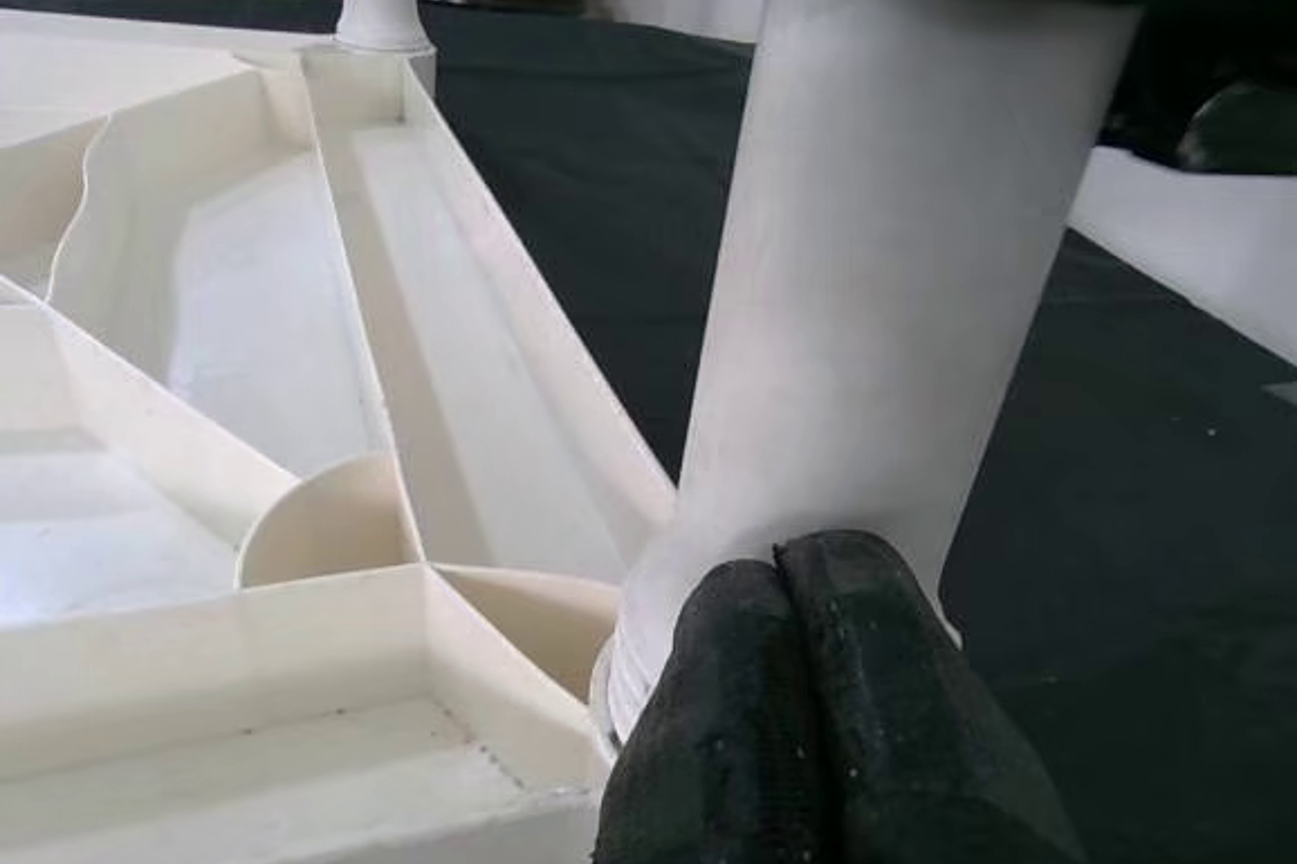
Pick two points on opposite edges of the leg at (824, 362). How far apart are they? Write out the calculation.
Physical span ≈ 3.2 cm
Endpoints: (705, 334), (1000, 404)
Apparent span = √((1000 - 705)² + (404 - 334)²) = 303 px
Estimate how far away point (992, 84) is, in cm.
7.8
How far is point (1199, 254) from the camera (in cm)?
48.2
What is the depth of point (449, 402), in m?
0.23
